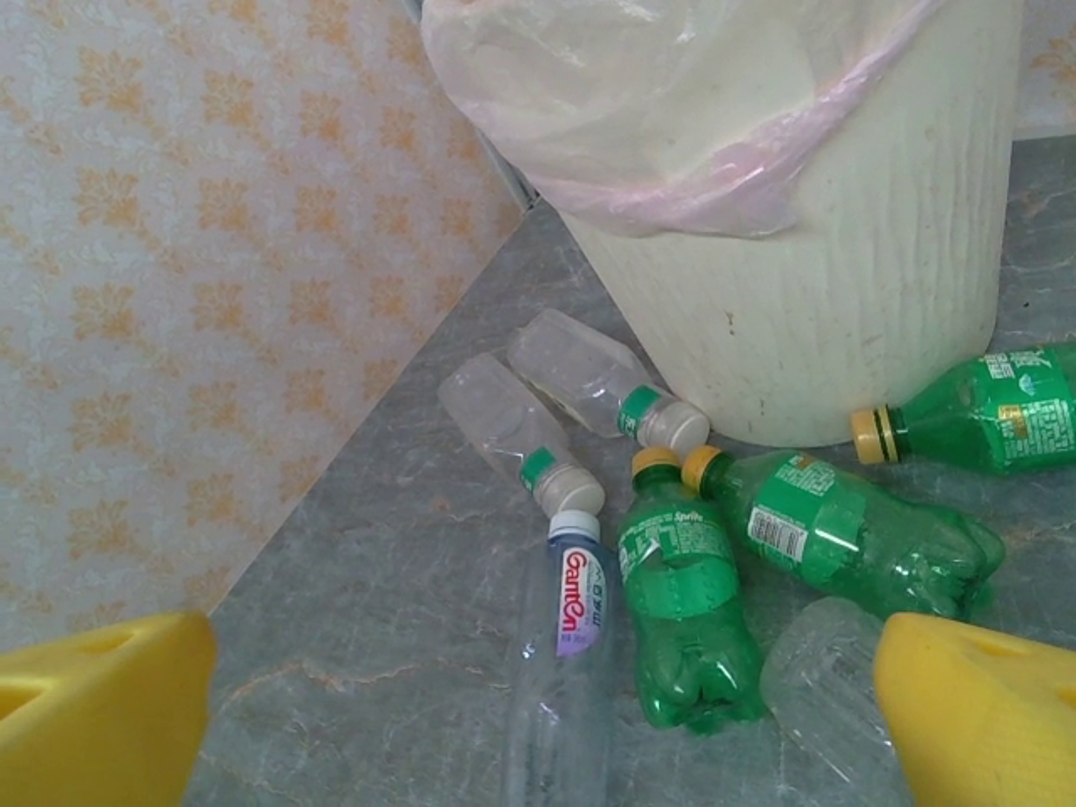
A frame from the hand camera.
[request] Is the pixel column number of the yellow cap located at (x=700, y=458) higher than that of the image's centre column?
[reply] yes
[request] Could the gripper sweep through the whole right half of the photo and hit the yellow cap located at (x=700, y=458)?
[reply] yes
